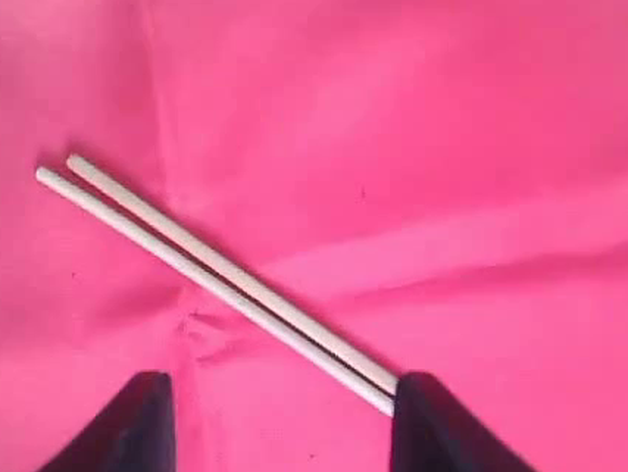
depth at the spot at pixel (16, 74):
317 millimetres
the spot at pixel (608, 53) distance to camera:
344 millimetres
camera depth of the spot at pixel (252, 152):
322 millimetres
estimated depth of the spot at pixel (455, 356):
315 millimetres
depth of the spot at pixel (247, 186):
320 millimetres
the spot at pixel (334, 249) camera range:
318 millimetres
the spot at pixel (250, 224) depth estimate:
317 millimetres
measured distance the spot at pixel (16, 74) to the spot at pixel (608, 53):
270 millimetres
